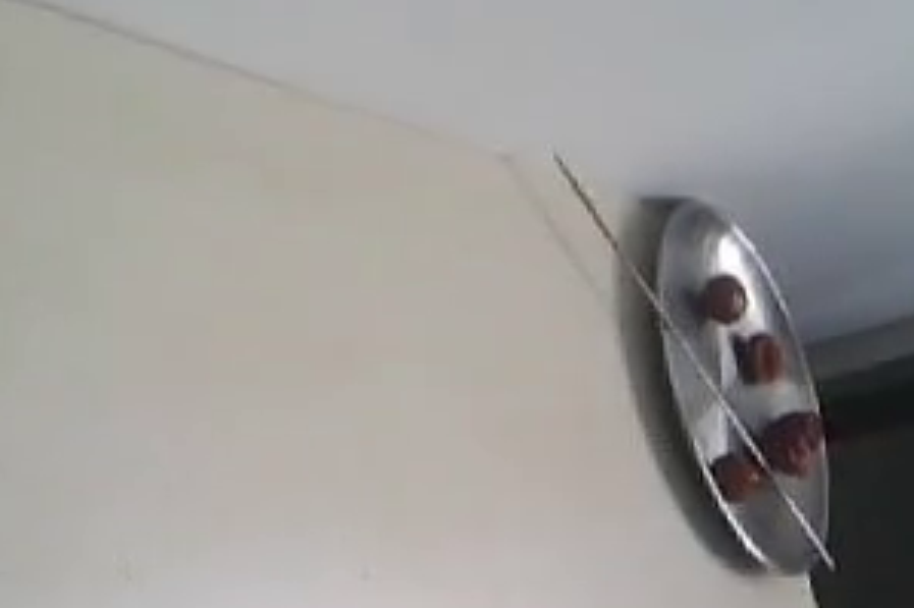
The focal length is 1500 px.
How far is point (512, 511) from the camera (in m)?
0.586
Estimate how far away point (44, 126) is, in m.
0.426
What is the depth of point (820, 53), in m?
0.637
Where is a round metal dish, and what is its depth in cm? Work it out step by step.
Position in the image: (704, 245)
Edges: (695, 203), (787, 570)
Span in pixels = sqrt((787 - 695)^2 + (570 - 203)^2) = 378 px
Physical span: about 20.1 cm
Depth = focal length * physical span / span in pixels = 1500 * 20.1 / 378 = 79.8 cm
